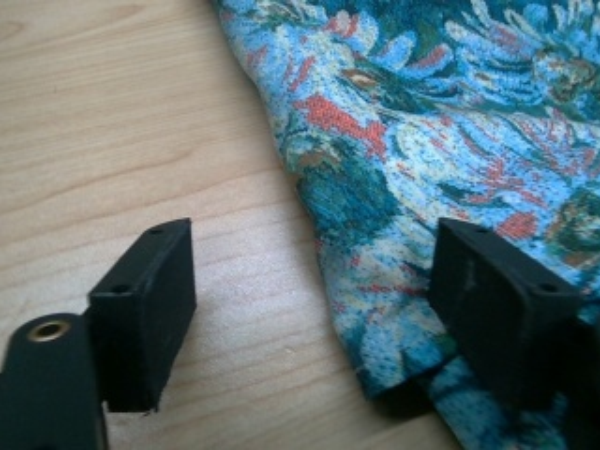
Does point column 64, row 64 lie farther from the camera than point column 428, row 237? Yes.
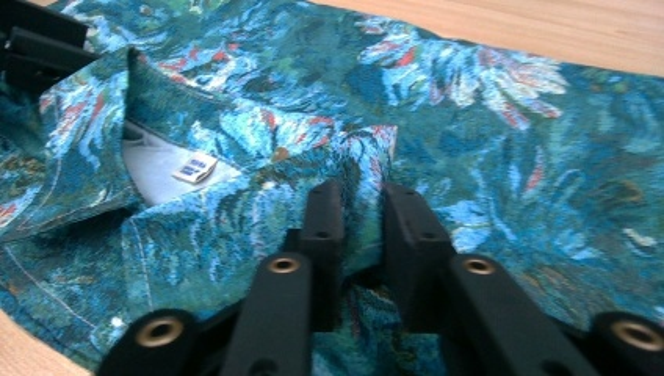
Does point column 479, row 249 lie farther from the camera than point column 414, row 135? No.
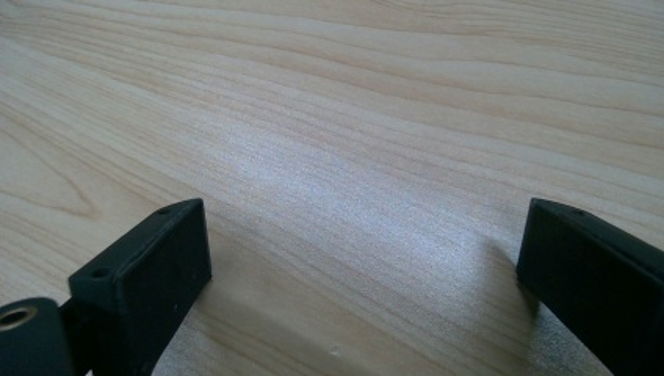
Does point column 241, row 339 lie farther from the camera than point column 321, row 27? No.
